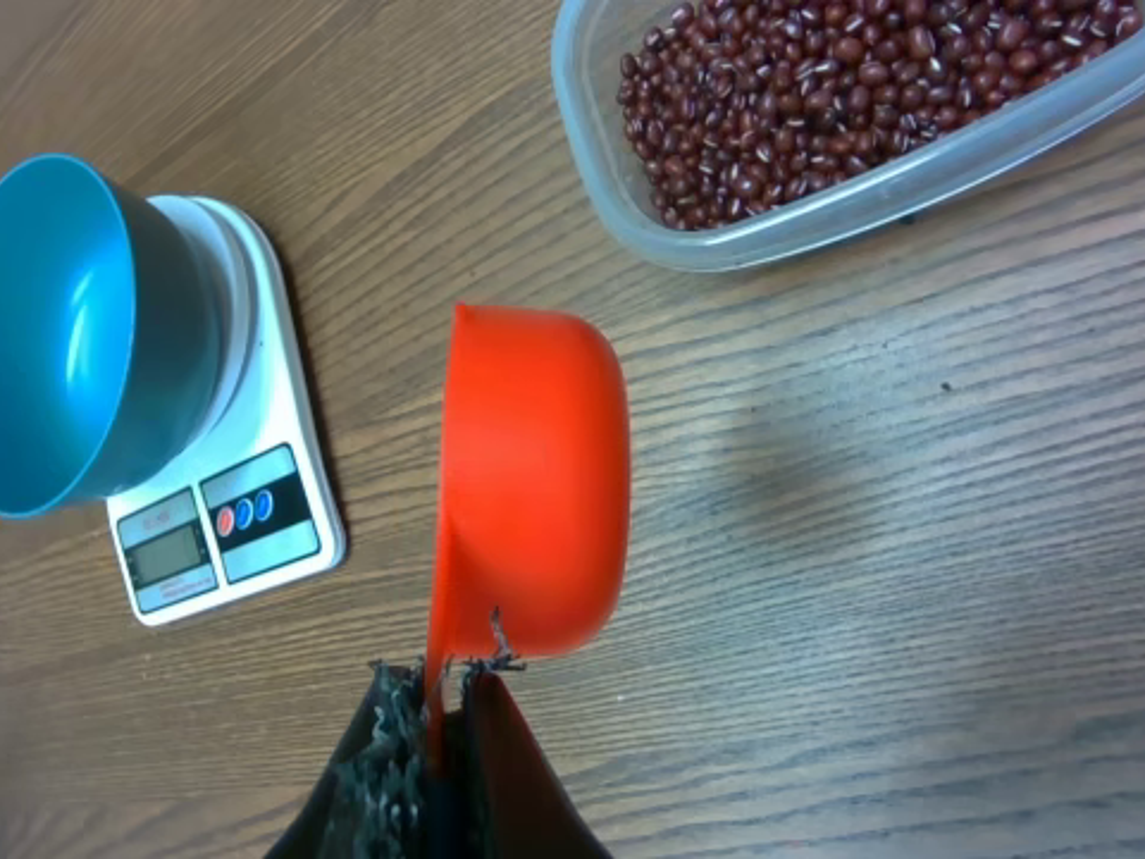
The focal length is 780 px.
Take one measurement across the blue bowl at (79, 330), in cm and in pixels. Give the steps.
Physical size ≈ 15.4 cm
Edge pixels: (76, 158), (76, 502)
Size in pixels = 502 - 158 = 344 px
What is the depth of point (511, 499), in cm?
10.2
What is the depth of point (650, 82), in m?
0.265
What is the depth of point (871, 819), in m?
0.248
